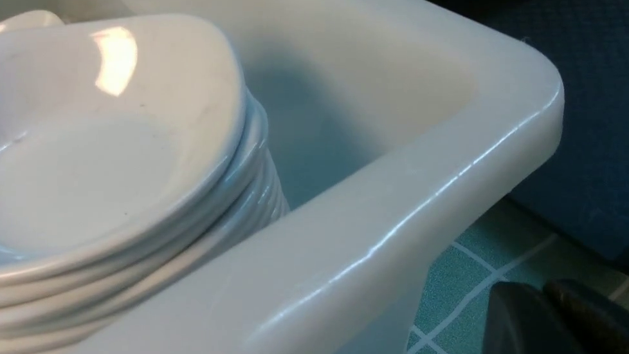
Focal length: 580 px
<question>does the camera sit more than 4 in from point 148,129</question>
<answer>Yes.</answer>
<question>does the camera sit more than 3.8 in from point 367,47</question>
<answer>Yes.</answer>
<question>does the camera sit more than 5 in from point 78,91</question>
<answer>Yes.</answer>
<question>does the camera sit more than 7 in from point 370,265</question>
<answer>No.</answer>
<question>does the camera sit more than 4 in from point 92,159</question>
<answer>Yes.</answer>
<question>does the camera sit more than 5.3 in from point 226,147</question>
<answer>Yes.</answer>
